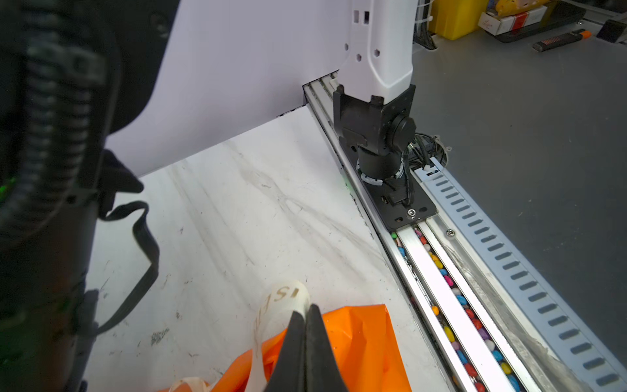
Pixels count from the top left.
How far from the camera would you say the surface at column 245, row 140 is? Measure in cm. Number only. 49.6
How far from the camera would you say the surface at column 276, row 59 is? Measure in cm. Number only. 49.6
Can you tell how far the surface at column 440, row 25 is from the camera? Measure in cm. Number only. 50.1
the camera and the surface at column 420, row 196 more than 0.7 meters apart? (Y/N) N
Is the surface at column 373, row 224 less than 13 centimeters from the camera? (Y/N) N
